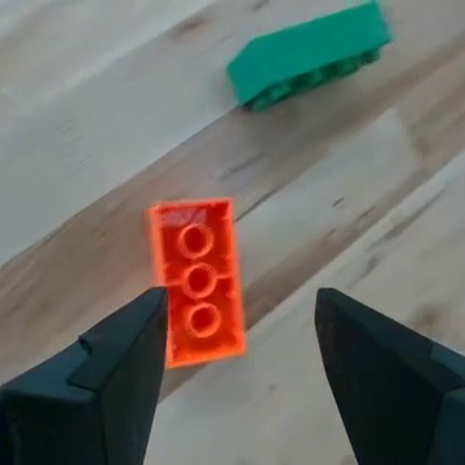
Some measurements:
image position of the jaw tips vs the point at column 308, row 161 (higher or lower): lower
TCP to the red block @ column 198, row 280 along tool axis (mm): 58
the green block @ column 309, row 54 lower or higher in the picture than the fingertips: higher
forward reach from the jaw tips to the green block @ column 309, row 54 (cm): 9
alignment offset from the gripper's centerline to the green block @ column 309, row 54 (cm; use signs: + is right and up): 3, 7
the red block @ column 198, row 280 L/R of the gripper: left
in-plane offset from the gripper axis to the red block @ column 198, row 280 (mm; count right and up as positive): -15, -20
